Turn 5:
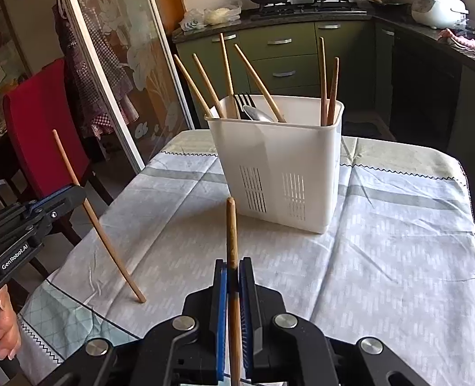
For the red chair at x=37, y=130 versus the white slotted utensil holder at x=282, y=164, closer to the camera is the white slotted utensil holder.
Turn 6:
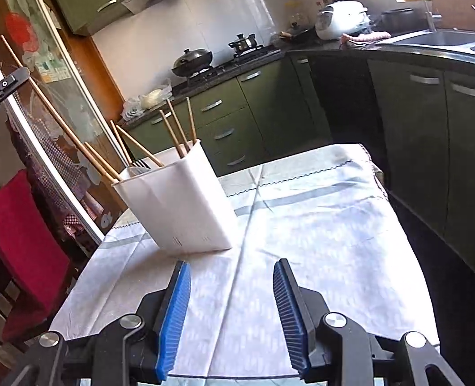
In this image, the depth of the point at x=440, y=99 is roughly 24.1 inches.
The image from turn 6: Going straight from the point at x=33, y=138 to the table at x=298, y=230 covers 39.7 inches.
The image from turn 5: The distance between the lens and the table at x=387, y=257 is 11.4 inches.
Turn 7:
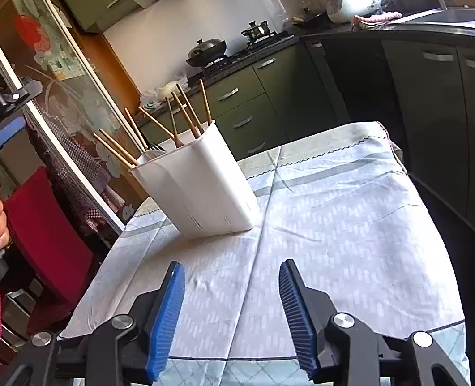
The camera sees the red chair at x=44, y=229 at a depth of 39.8 inches.
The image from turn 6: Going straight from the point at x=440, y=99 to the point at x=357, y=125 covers 26.1 inches.
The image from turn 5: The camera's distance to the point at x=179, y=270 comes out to 13.3 inches.
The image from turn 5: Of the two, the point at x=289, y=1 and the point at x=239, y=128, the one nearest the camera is the point at x=239, y=128.
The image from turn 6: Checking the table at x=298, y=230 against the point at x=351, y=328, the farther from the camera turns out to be the table at x=298, y=230.
